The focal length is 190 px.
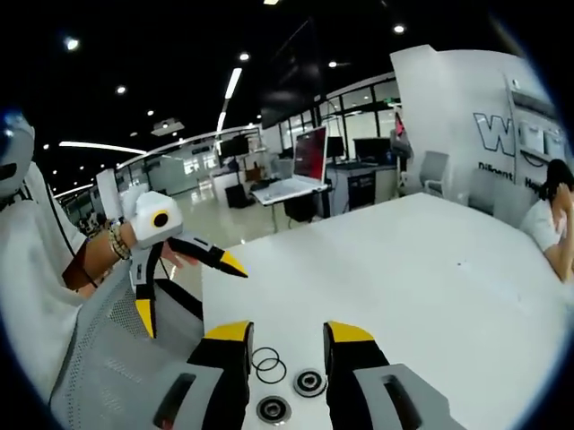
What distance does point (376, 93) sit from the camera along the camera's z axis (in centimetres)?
258.3

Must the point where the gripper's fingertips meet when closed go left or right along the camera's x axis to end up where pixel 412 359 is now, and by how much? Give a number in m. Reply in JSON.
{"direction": "right", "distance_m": 0.176}

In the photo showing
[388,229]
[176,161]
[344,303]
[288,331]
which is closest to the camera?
[288,331]

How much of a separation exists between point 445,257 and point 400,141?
6.995 feet

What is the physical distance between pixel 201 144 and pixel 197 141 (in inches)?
5.76

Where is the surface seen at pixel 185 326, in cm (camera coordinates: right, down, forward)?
(-19.2, 17.9, 28.0)

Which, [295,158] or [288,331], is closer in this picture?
[288,331]

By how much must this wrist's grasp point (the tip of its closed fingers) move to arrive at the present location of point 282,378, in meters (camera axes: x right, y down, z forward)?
(-0.012, 0.144, 0.078)

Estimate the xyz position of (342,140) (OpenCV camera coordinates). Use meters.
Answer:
(0.826, -1.397, 2.633)

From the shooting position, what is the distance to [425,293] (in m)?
0.294

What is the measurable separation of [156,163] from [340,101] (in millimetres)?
5227

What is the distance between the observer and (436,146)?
60.76 inches

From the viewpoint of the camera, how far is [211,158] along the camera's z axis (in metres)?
4.899

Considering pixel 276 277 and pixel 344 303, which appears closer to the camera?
pixel 344 303

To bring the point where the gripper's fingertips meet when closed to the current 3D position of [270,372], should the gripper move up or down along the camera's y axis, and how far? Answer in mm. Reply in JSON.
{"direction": "down", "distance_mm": 142}

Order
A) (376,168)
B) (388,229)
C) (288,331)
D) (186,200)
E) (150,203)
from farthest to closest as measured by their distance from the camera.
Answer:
(186,200), (376,168), (388,229), (288,331), (150,203)

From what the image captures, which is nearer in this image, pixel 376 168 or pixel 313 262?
pixel 313 262

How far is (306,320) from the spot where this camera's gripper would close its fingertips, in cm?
20.4

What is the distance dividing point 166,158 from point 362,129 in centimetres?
523.7

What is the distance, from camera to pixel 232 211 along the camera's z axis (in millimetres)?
3612

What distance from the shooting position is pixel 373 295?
32.9 cm

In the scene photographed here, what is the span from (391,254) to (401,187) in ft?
6.999

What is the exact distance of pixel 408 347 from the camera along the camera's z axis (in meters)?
0.206

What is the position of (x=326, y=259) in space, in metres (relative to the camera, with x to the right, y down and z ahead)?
(0.093, 0.074, 0.468)

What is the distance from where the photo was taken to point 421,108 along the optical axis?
4.874 feet

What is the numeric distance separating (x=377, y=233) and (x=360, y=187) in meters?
1.728

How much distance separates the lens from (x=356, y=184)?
81.67 inches
